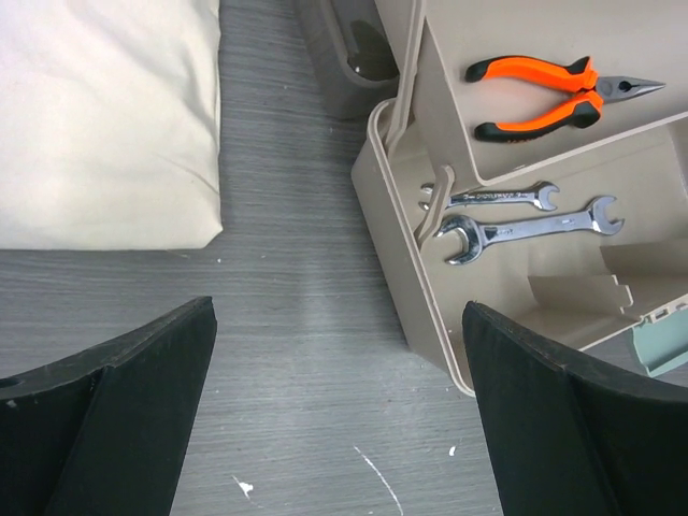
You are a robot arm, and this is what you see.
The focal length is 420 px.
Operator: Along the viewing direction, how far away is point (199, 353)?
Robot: The depth is 5.2 inches.
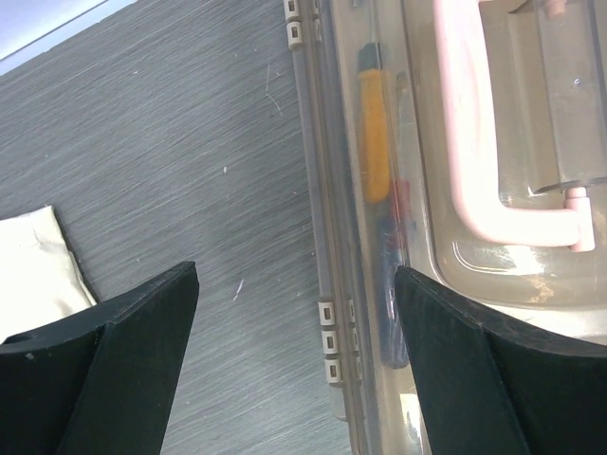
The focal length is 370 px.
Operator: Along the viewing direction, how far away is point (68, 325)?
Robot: The depth is 3.3 inches.
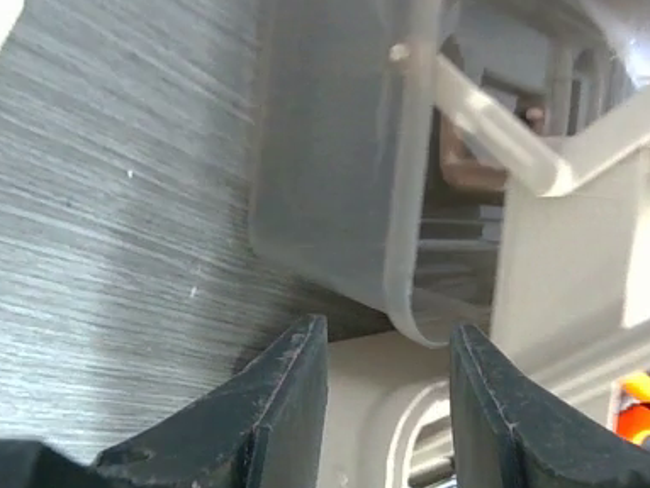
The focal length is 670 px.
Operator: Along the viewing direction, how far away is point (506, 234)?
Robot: The depth is 8.0 inches.
